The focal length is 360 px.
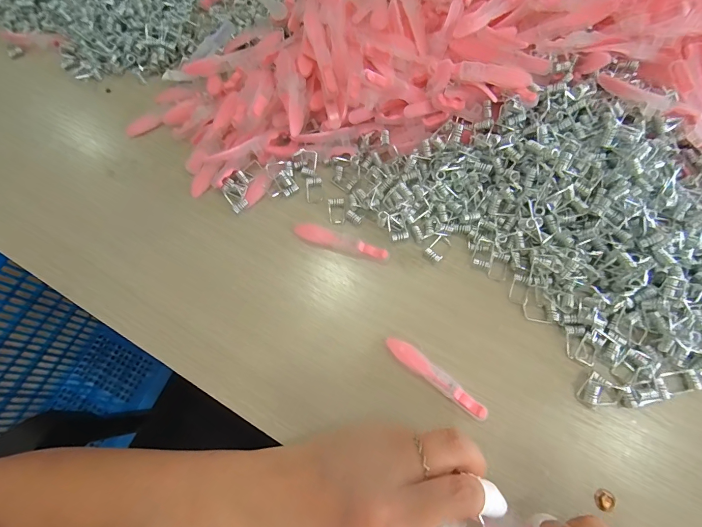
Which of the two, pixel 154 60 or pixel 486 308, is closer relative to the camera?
pixel 486 308

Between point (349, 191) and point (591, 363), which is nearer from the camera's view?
point (591, 363)

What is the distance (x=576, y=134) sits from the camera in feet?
0.950

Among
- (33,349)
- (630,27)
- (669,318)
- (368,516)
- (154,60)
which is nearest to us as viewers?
(368,516)

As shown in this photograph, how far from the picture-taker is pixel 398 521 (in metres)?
0.164

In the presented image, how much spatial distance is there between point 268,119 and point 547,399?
0.311 meters

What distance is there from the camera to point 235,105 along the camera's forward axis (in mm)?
317

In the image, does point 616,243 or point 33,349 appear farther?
point 33,349

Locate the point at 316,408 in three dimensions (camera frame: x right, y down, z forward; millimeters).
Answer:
(-24, 101, 252)

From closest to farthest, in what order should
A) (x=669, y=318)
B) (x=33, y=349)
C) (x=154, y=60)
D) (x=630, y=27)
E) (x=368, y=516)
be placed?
1. (x=368, y=516)
2. (x=669, y=318)
3. (x=630, y=27)
4. (x=154, y=60)
5. (x=33, y=349)

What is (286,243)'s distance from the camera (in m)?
0.295

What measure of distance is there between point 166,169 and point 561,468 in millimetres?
380

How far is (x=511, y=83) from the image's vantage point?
285 mm

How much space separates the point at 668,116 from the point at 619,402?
0.221 m

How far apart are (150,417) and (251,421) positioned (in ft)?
1.113

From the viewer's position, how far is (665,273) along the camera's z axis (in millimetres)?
254

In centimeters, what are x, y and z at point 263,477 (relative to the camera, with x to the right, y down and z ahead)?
(-4.9, 12.1, 20.5)

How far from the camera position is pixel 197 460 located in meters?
0.226

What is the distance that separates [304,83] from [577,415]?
32.6cm

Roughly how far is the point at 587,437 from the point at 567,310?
3.31 inches

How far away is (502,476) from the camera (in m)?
0.230

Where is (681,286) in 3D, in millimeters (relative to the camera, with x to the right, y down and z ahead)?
(228, 16, 250)

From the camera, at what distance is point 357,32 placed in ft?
0.982
